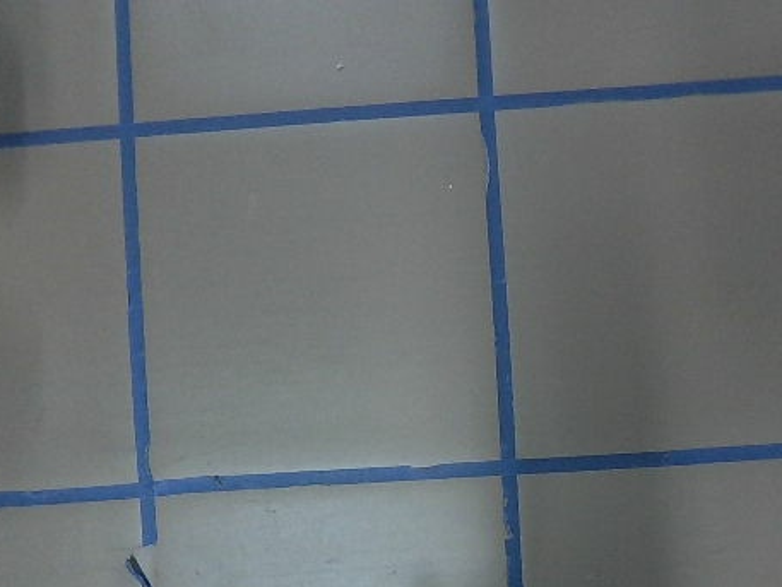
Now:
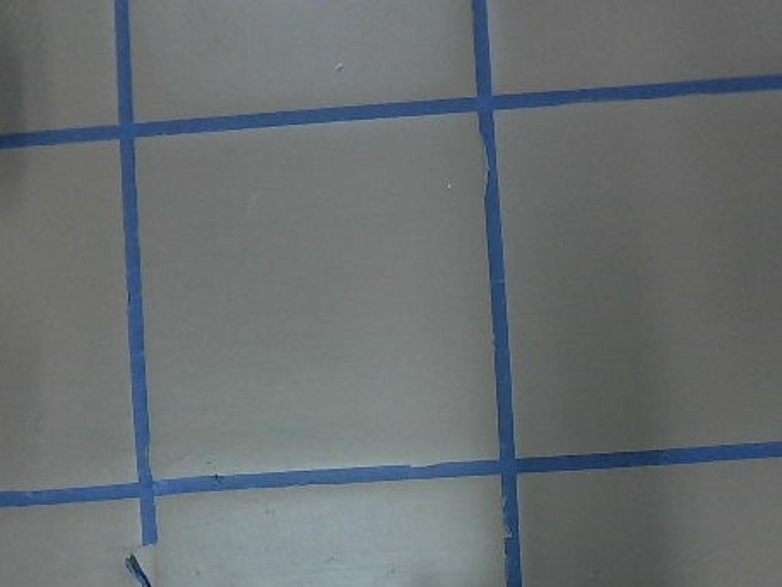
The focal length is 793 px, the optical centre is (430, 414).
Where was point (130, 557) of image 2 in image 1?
[130, 557]
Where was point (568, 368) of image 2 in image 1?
[570, 369]
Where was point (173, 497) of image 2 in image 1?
[174, 497]
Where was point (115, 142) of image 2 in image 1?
[115, 142]
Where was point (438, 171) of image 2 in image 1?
[440, 172]
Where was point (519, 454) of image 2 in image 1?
[520, 455]
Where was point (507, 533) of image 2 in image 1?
[508, 534]
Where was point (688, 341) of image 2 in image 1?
[690, 342]
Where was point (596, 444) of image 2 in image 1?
[597, 445]
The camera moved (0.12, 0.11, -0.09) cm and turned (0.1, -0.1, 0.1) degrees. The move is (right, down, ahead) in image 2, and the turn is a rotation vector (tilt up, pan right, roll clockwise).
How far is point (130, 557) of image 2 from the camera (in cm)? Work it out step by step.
Match in image 1: (130, 557)
Lens distortion: small
Without the rotation = (130, 557) rotated by (-0.1, 0.1, -0.1) degrees = (132, 559)
Parallax in x = 132 - 130 = 2 px, too small to triangulate
Estimated depth ~ 52.9 cm
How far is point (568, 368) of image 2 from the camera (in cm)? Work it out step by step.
Match in image 1: (570, 369)
Lens distortion: small
Without the rotation = (570, 369) rotated by (-0.1, 0.1, -0.1) degrees = (571, 370)
Parallax in x = 571 - 568 = 3 px, too small to triangulate
Estimated depth ~ 51.7 cm
